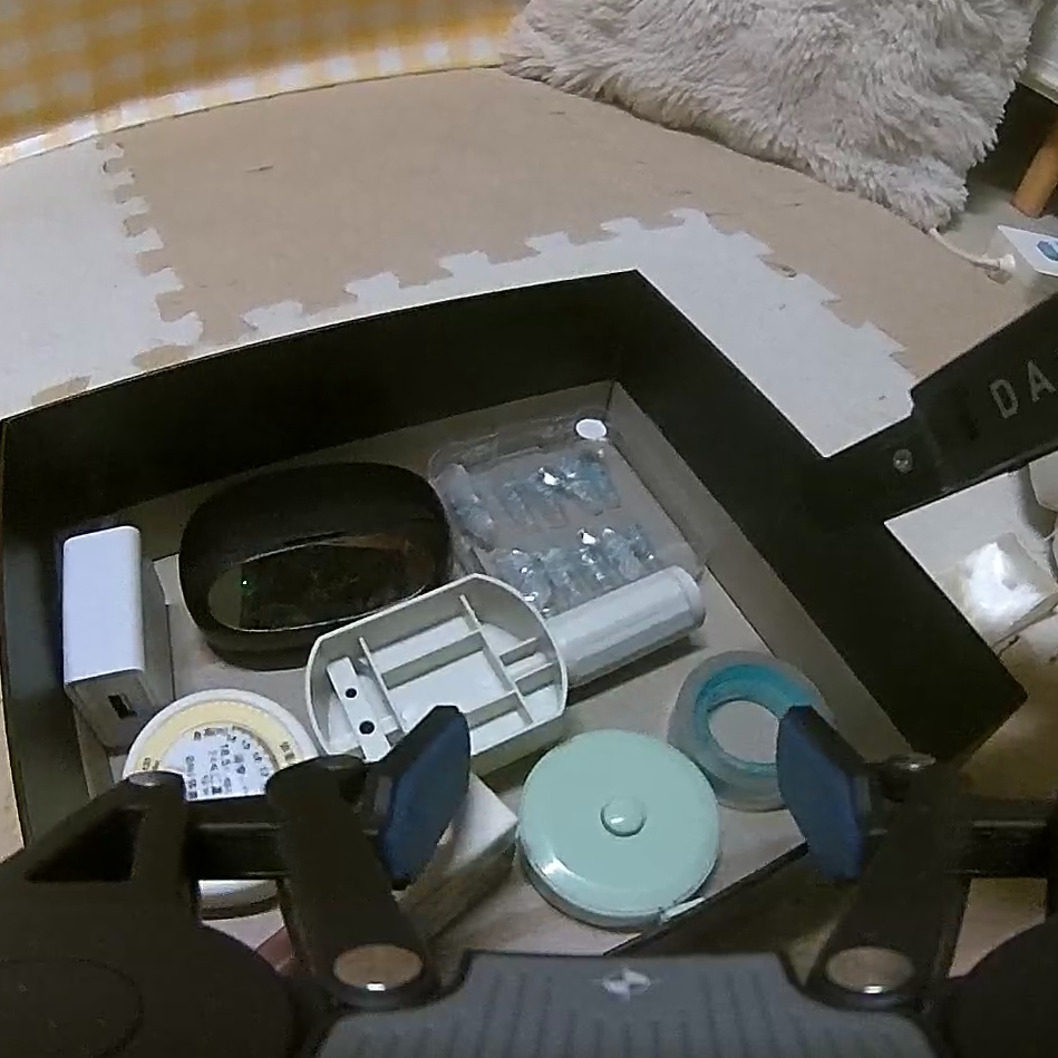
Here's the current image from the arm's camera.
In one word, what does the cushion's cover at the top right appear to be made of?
Fur
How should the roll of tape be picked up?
Grip it gently by its outer edges so that the ring is not squashed.
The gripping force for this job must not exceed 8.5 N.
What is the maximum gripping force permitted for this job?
8.5 N
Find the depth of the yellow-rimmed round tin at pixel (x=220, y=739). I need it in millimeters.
Approximately 177 mm.
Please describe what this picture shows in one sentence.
A gripper with blue pads is positioned over an open black box on a puzzle-piece foam mat, and the box holds various small items, including a round mint-green object, a roll of tape and a white charger.
